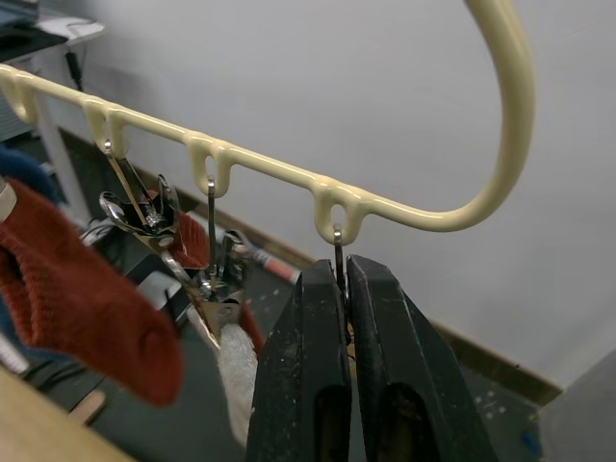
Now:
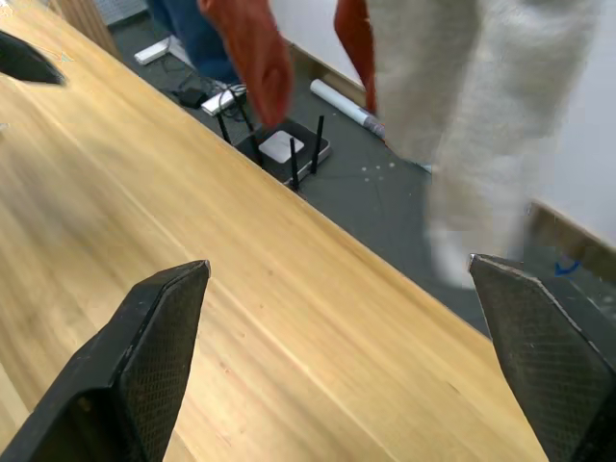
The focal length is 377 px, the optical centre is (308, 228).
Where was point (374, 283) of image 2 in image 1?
out of view
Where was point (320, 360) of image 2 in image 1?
out of view
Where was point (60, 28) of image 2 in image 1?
out of view
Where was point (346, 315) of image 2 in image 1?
out of view
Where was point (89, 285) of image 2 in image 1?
out of view
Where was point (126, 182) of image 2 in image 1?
out of view
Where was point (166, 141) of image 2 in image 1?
out of view
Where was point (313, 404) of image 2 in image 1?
out of view
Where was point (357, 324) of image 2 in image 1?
out of view
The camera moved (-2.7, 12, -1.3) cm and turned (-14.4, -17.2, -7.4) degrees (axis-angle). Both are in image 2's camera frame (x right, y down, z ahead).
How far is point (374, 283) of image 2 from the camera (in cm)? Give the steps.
Same point in image 1: out of view, so can't triangulate
Estimated depth: about 28.2 cm
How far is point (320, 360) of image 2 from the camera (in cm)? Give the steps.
Same point in image 1: out of view, so can't triangulate
Estimated depth: about 25.2 cm
